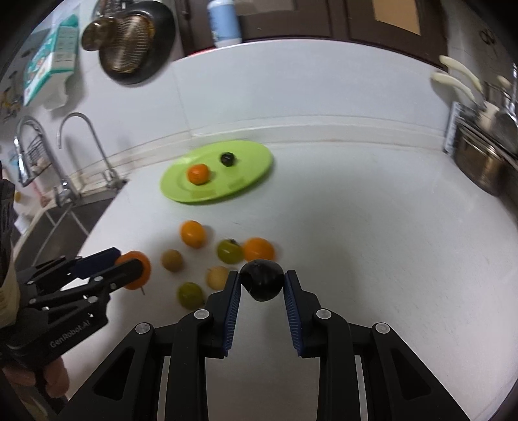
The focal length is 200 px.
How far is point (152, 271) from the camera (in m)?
0.22
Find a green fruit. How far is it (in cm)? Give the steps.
Position in the image: (229, 250)
Edge pixels: (228, 239), (231, 264)
Size in the image = √((231 - 228)² + (264 - 239)²) = 25 px
Actual size ≈ 2.6 cm
Depth = focal length × actual size / size in the image = 200 × 2.6 / 25 = 20.8 cm
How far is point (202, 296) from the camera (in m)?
0.18
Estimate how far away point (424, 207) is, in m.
0.24
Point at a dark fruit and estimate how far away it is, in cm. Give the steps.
Position in the image: (261, 277)
Edge pixels: (249, 261), (277, 294)
Size in the image = √((277 - 249)² + (294 - 261)²) = 43 px
Actual size ≈ 2.5 cm
Depth = focal length × actual size / size in the image = 200 × 2.5 / 43 = 11.6 cm
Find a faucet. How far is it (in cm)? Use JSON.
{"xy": [114, 181], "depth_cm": 40.7}
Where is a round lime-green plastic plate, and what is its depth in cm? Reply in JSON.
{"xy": [254, 158], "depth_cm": 36.6}
